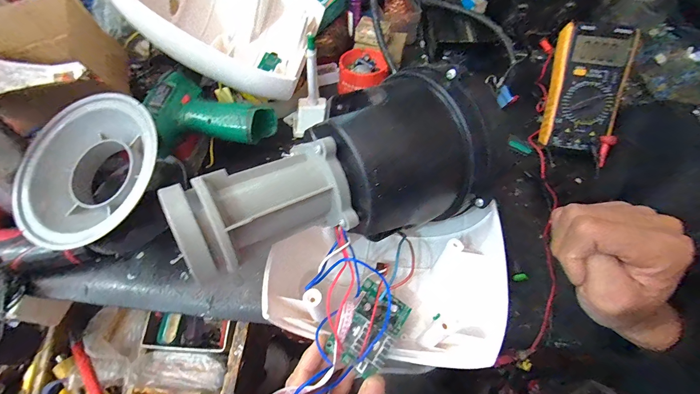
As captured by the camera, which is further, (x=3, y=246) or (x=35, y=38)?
(x=35, y=38)

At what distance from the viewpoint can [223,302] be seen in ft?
1.06

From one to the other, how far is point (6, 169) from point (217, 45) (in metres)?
0.24

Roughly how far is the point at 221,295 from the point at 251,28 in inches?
14.76

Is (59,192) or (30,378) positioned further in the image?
(30,378)

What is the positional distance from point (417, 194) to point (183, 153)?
31.6cm

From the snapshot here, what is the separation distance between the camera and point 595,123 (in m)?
0.41

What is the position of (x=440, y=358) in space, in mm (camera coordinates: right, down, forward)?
(75, 133, 249)

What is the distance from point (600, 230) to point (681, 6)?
55.0 centimetres

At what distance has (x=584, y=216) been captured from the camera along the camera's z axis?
8.34 inches

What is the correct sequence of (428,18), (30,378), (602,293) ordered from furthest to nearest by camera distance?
(428,18) → (30,378) → (602,293)

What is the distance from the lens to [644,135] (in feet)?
1.26

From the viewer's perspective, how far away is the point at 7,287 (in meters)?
0.30

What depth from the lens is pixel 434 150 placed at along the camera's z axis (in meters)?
0.23

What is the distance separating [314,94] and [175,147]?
19.2cm

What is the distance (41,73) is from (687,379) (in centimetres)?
83.4

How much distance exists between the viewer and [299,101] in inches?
16.98

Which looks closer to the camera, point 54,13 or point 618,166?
point 54,13

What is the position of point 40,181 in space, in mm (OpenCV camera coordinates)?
(-306, -16, 301)

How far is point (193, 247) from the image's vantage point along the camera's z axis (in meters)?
0.17

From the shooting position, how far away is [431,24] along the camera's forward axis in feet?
1.75

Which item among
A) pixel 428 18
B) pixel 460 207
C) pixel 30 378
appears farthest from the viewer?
pixel 428 18

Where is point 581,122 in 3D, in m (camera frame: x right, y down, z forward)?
(0.310, -0.100, 0.408)
